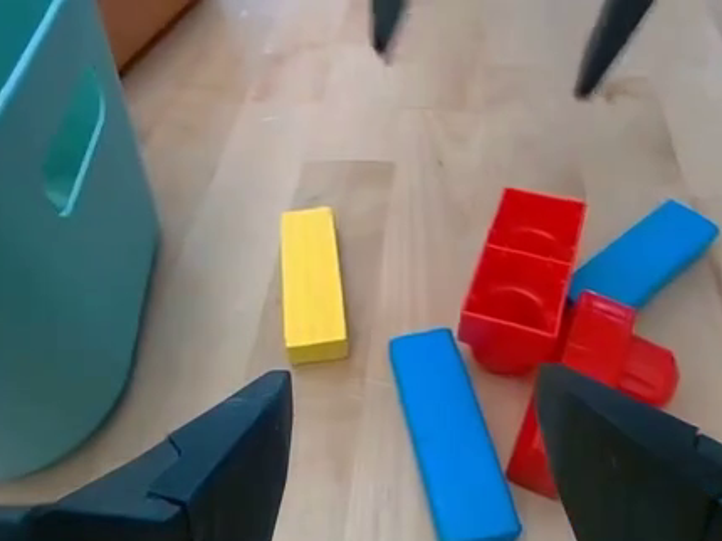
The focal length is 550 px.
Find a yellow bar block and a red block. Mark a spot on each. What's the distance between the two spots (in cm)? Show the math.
Yellow bar block: at (313, 303), depth ≈ 21.6 cm
Red block: at (514, 301), depth ≈ 18.6 cm
Gap across the image ≈ 7.1 cm
Depth gap = 21.6 - 18.6 = 3.0 cm
Straight-line distance = sqrt(gap across the image^2 + depth gap^2) = sqrt(7.1^2 + 3.0^2) = 7.7 cm
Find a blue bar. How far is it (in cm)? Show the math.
Position in the image: (474, 513)
Edges: (415, 450), (487, 431)
Size in the image = sqrt((487 - 415)^2 + (450 - 431)^2) = 74 px
Physical size ≈ 2.4 cm
Distance = focal length * physical size / size in the image = 550 * 2.4 / 74 = 17.8 cm
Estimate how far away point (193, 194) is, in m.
0.277
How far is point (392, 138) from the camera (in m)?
0.291
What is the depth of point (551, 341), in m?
0.174
